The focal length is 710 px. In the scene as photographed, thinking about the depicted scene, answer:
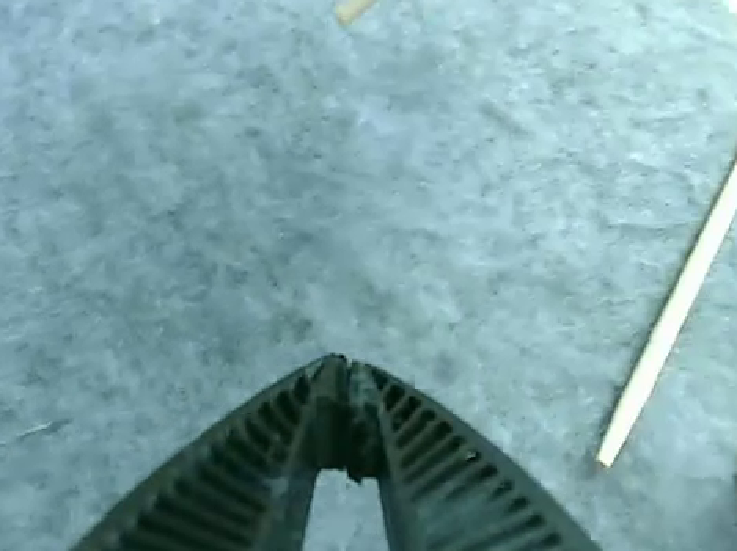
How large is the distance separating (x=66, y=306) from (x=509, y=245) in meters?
0.118

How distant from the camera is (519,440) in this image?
177mm

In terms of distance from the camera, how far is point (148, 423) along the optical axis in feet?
0.561

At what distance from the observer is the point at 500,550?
84 mm

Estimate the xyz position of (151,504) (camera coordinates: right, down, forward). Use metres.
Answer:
(-0.027, 0.028, 0.091)

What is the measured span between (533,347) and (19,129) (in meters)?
0.155

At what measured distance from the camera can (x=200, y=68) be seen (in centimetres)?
21.7

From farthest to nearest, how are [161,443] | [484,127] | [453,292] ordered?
[484,127]
[453,292]
[161,443]

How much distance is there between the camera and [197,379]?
0.176 m

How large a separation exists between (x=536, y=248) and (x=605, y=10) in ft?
0.338

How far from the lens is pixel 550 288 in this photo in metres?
0.195

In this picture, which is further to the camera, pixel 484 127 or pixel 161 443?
pixel 484 127

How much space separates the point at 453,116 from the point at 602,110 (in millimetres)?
50

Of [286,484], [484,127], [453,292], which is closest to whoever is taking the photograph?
[286,484]

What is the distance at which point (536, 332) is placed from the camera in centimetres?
19.0

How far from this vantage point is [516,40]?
0.766 ft

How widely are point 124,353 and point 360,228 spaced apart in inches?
2.71

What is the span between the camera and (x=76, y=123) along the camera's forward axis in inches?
8.06

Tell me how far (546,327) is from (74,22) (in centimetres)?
16.9

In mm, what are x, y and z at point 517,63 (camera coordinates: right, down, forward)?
(49, -70, 229)

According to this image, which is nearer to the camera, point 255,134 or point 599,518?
point 599,518

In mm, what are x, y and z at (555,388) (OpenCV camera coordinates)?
(48, 29, 183)

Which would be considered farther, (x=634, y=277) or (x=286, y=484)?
(x=634, y=277)
